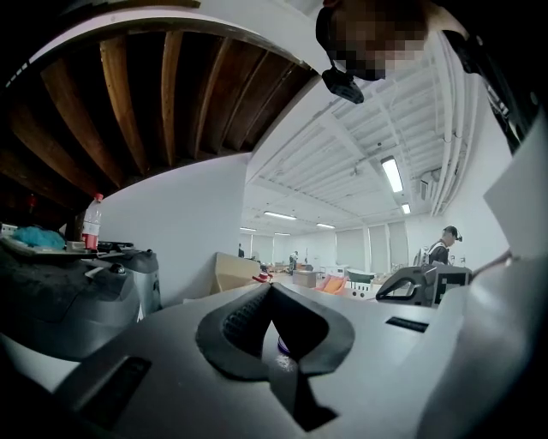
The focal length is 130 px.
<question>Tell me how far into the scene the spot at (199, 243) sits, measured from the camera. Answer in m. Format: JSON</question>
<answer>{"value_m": 1.22}</answer>
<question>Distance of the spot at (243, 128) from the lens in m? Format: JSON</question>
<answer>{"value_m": 1.17}</answer>
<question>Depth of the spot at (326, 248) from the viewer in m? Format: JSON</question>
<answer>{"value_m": 5.41}</answer>
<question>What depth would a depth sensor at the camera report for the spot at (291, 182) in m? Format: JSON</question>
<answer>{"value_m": 2.62}</answer>
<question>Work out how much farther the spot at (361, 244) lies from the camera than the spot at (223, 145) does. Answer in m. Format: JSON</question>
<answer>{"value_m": 3.13}</answer>
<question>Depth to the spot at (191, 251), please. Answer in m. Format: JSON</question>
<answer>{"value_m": 1.16}</answer>
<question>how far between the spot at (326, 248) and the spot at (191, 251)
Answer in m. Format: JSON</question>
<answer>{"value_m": 5.47}</answer>
